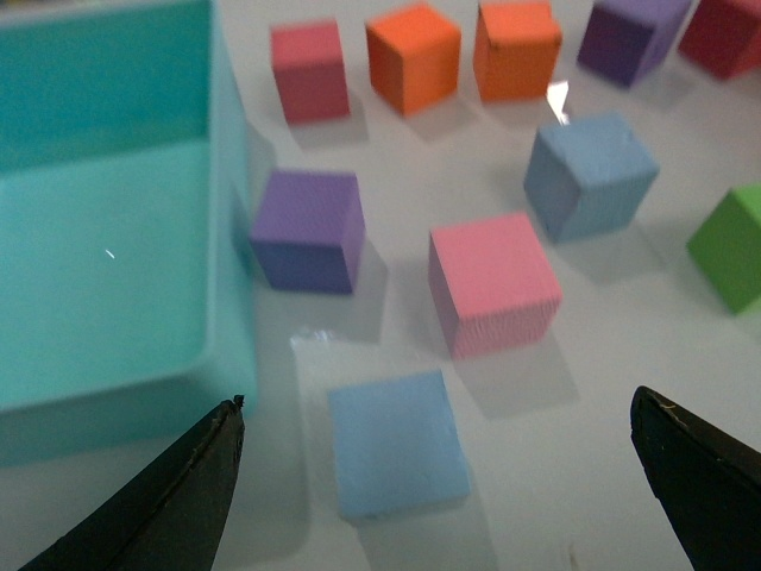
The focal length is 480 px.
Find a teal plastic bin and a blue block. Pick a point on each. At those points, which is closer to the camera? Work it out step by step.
Teal plastic bin: at (127, 303), depth ≈ 34.4 cm
Blue block: at (400, 458), depth ≈ 21.7 cm
Depths: 21.7 < 34.4
Answer: blue block
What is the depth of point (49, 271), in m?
0.364
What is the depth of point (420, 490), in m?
0.210
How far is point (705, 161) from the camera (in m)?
0.386
